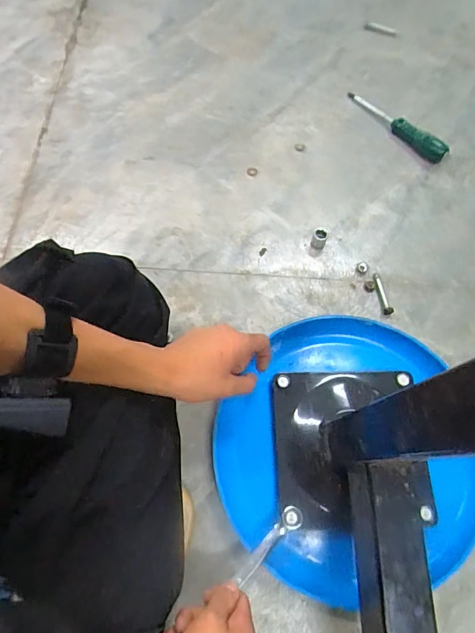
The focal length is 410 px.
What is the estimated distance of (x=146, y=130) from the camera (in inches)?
25.54

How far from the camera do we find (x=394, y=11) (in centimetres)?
80.6

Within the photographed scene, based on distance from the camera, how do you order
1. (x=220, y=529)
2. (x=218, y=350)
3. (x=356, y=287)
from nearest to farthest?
(x=218, y=350) < (x=220, y=529) < (x=356, y=287)

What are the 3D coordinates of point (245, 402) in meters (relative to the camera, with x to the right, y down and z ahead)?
(0.009, 0.100, 0.476)

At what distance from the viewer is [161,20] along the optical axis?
0.75 metres

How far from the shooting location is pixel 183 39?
73.2 centimetres

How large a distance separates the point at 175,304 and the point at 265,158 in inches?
11.04

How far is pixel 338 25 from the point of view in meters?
0.79

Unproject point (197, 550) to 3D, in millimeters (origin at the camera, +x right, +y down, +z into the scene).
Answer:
(-41, 239, 420)

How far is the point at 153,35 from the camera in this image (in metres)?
0.74

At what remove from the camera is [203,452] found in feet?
1.53

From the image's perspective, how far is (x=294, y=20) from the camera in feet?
2.53

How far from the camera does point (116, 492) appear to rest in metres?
0.34

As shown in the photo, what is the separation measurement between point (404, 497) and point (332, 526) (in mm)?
122

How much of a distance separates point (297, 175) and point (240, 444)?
40.1 centimetres

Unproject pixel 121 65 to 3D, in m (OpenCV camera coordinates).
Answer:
(-0.199, -0.431, 0.704)

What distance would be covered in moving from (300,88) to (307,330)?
1.474 ft

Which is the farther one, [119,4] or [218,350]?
[119,4]

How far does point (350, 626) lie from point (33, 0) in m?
1.10

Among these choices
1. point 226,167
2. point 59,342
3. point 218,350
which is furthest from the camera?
point 226,167

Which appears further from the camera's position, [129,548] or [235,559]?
[235,559]

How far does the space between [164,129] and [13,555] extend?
0.59m

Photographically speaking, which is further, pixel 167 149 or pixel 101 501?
pixel 167 149
